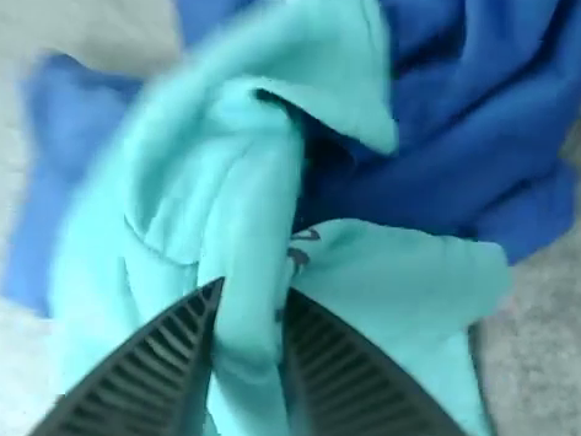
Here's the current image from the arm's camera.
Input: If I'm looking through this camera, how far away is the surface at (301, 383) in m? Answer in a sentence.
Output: The depth of the surface at (301, 383) is 0.100 m.
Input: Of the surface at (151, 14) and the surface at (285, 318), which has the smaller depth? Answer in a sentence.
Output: Of the surface at (151, 14) and the surface at (285, 318), the camera is closer to the surface at (285, 318).
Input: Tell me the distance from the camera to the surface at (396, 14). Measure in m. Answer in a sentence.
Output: The surface at (396, 14) appears at a camera distance of 0.179 m.
